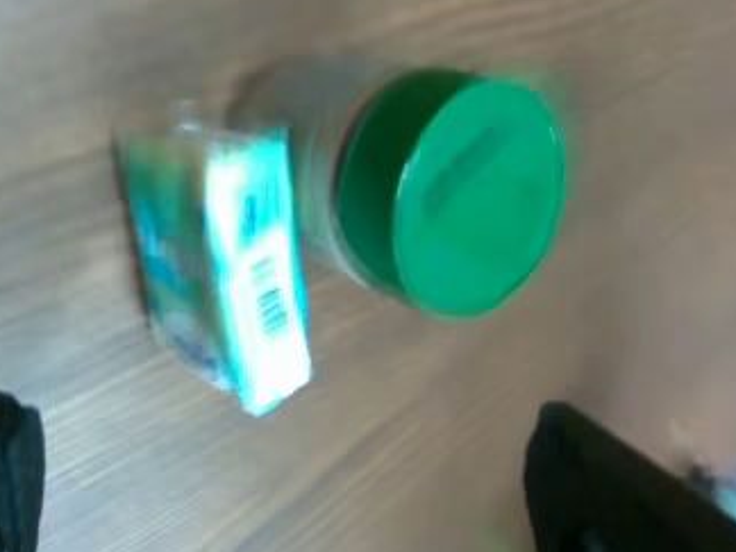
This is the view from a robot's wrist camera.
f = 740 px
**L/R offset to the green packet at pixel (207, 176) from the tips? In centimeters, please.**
1.7 cm to the left

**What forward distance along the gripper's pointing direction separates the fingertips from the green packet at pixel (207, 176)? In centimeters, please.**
about 9.6 cm

